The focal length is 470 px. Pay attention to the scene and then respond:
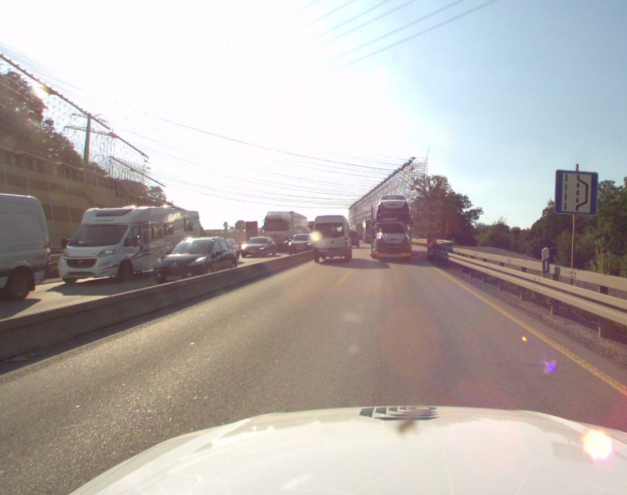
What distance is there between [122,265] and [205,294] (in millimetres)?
5863

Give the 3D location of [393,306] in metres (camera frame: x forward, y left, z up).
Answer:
(9.84, -1.76, -1.22)

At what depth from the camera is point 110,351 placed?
22.9 ft

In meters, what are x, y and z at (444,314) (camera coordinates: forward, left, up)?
(8.60, -2.52, -1.25)

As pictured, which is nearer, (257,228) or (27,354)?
(27,354)

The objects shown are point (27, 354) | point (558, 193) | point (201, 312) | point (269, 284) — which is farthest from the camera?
point (269, 284)

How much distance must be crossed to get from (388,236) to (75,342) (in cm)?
1897

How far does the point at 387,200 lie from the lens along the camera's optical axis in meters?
25.4

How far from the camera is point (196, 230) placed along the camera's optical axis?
23462 mm

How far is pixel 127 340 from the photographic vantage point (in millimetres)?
7891

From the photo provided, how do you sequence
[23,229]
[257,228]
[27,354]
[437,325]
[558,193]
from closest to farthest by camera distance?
[27,354] → [437,325] → [558,193] → [23,229] → [257,228]

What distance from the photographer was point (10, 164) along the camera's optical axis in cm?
7712

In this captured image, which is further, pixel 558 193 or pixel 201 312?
pixel 201 312

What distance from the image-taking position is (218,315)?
990cm

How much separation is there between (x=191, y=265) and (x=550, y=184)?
11.4 metres

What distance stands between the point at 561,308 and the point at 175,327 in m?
7.96

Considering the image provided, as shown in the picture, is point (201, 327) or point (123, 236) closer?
point (201, 327)

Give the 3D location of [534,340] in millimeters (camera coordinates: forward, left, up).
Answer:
(6274, -3147, -1309)

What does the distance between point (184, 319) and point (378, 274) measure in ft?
32.7

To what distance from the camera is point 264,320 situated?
28.9 ft

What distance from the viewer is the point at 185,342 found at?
7.46 m

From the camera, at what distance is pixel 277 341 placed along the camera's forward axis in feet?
23.3

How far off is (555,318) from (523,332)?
1.66m
